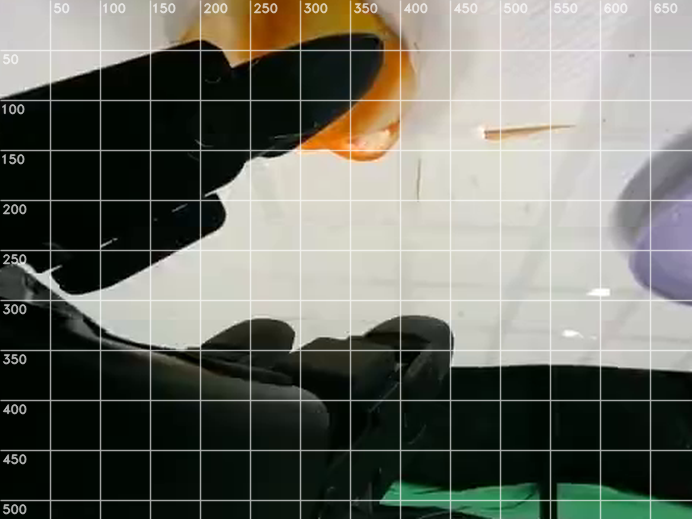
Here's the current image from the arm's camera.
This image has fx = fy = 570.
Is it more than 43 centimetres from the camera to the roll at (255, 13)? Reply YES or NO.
NO
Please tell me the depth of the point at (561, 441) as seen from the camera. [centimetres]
It's about 82.1 centimetres away.
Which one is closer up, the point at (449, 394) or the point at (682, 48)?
Closer: the point at (682, 48)
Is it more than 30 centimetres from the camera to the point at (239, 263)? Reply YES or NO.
YES
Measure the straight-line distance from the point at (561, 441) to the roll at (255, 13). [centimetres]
78.1 centimetres or so.
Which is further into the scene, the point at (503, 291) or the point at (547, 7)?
the point at (503, 291)
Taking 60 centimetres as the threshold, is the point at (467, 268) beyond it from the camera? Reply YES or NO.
NO
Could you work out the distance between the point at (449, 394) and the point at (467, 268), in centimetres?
approx 52.7 centimetres
